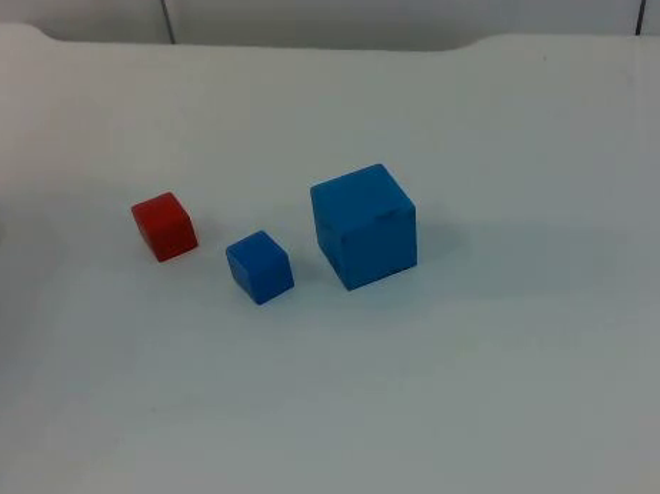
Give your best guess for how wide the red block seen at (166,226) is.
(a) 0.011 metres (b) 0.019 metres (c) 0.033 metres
c
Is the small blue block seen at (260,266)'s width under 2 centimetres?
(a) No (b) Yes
a
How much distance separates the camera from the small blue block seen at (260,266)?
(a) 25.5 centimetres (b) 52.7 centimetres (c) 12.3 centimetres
b
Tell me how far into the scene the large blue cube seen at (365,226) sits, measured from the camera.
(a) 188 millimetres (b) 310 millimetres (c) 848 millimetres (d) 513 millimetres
d
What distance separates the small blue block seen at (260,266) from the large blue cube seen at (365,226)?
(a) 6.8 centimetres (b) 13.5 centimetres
a
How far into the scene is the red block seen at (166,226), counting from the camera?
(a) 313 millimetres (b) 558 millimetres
b
